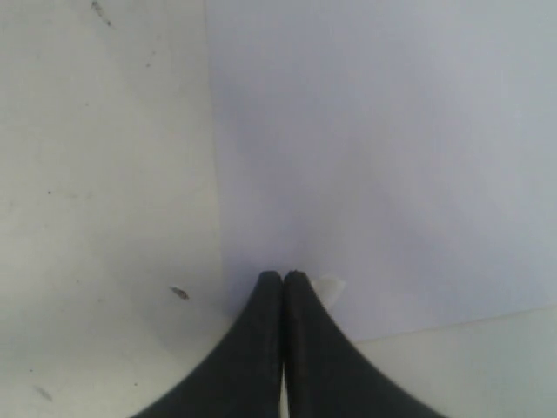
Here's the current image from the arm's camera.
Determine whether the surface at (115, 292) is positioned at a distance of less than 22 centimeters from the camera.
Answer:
Yep.
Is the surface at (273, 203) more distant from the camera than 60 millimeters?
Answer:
Yep.
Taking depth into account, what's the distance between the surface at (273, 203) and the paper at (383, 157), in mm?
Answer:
38
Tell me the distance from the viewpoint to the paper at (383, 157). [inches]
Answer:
5.3
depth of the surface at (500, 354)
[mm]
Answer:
149
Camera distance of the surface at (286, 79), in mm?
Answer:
127
